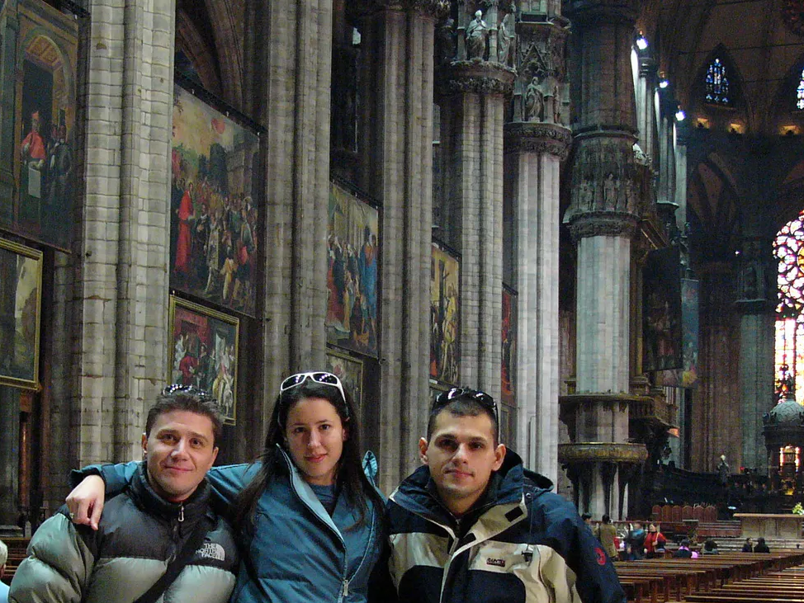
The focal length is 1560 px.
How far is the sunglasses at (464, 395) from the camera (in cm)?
337.0
